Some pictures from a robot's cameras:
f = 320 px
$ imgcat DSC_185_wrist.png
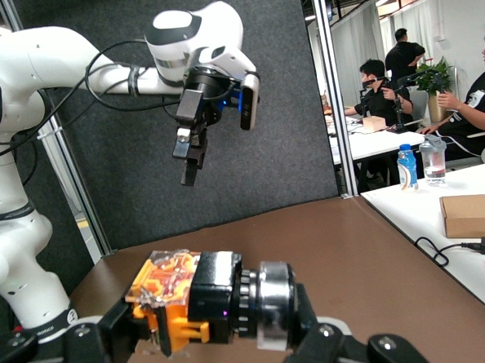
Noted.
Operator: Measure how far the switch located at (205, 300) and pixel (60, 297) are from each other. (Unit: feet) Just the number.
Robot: 2.8
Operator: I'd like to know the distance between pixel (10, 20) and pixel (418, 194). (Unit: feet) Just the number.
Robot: 5.8
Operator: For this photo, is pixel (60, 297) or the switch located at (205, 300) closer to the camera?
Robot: switch located at (205, 300)
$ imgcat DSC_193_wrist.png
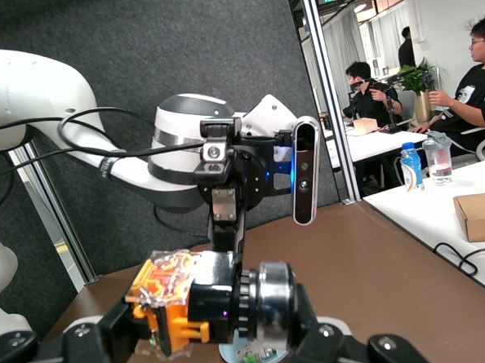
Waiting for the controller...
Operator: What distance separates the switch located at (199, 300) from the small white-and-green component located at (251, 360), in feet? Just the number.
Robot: 2.1
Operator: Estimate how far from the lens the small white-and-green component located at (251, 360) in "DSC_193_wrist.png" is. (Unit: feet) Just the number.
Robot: 2.2
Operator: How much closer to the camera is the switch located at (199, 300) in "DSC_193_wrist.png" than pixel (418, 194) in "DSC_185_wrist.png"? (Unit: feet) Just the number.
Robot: 3.7
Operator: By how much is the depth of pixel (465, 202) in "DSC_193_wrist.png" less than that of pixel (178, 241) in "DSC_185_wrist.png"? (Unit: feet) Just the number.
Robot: 1.6
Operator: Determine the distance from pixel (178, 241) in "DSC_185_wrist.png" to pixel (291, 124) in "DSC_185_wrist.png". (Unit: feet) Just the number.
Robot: 2.4
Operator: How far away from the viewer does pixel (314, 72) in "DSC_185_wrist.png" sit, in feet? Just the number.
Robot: 4.5
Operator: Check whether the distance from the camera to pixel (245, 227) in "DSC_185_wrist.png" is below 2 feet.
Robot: no
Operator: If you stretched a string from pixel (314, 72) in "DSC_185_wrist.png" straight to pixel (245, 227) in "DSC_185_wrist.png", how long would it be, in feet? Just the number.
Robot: 2.4
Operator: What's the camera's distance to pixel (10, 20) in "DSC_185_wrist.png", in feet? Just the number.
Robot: 4.2
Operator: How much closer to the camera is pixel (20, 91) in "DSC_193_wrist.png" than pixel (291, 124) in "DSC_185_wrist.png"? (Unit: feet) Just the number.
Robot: 3.3
